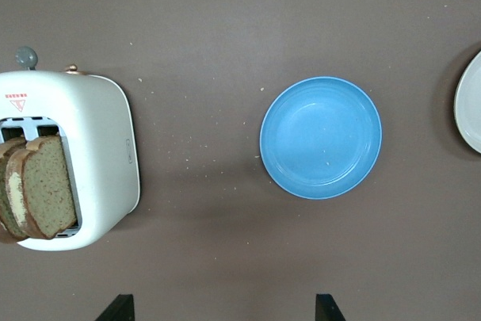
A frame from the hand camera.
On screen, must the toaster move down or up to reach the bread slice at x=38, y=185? Down.
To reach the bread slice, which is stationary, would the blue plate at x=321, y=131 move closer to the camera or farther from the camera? Closer.
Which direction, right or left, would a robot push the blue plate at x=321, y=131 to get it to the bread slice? Left.
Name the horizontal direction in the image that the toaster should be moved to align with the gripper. Right.
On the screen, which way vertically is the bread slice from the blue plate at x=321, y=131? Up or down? Down.
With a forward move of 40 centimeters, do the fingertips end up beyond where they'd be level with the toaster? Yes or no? Yes.
